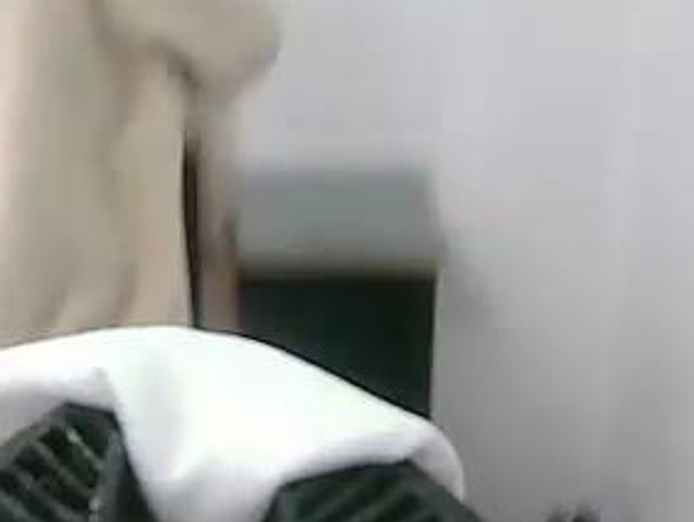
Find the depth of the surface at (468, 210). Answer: 66.1 in
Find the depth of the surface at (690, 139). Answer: 52.8 in
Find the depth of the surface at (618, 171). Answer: 63.4 in
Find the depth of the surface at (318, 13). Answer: 63.8 in
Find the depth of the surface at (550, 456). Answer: 69.2 in
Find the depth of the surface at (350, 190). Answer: 65.7 in
